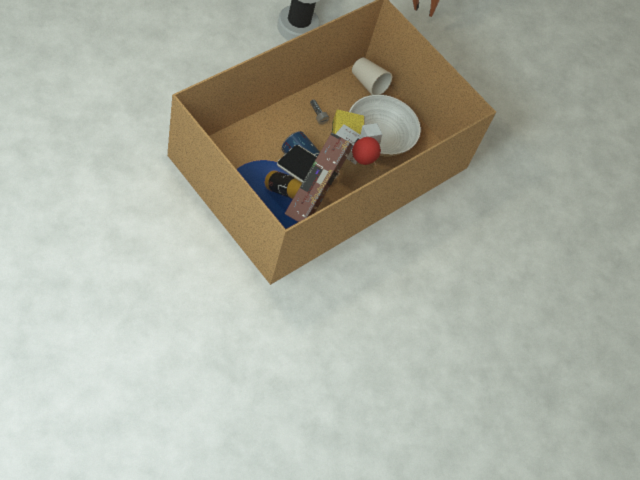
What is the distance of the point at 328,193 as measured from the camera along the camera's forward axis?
2.32 meters

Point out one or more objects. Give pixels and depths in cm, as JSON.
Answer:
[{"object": "bowl", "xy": [390, 122], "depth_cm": 245.8}, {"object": "box", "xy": [319, 178], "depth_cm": 210.8}]

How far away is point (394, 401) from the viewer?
6.834ft

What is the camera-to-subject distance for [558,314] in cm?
226.6

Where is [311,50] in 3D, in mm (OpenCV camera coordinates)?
(-20, -443, 2347)

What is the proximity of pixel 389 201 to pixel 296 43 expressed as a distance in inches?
16.40

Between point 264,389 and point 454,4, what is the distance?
1257 millimetres

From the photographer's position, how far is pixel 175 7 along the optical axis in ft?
8.33

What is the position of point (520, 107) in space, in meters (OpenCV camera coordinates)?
(0.514, -0.340, 2.572)

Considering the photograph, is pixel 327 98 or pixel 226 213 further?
pixel 327 98

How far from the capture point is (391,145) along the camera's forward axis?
242.3 centimetres

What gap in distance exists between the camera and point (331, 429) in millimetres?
2026

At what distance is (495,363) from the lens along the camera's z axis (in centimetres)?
217.2

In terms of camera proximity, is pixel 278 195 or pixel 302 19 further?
pixel 302 19

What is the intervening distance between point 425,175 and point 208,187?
1.611ft

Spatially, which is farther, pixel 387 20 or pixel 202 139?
pixel 387 20

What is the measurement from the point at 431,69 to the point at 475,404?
0.79m

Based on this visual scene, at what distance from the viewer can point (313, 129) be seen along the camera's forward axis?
2.41 metres
